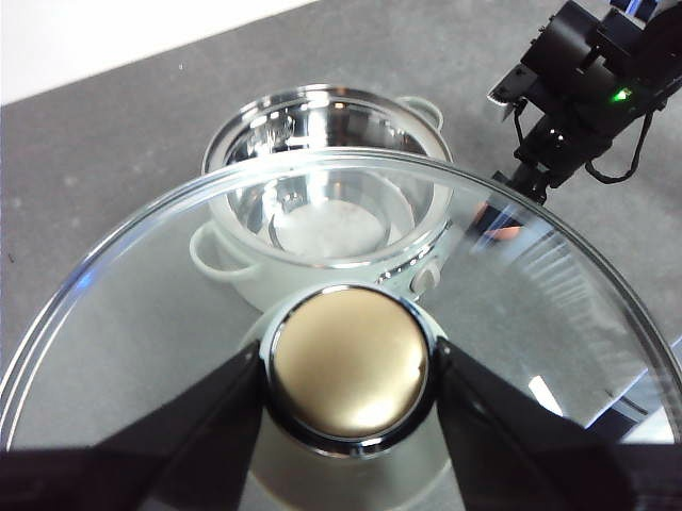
Q: Please say whether the round knob is too wide for gripper fingers that open to 8 cm.
A: No.
Q: right or left: where does the handle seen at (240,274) have to go to get to the round knob?
A: Right.
Q: Judging by the photo, is the handle more to the left or more to the right than the lid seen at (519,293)?
A: Left.
Q: The lid doesn't move, so does the round knob have to travel farther from the camera or closer to the camera to get to it?
A: Farther.
Q: Is the handle supposed to come closer to the camera or go farther from the camera to get to the round knob?
A: Closer.
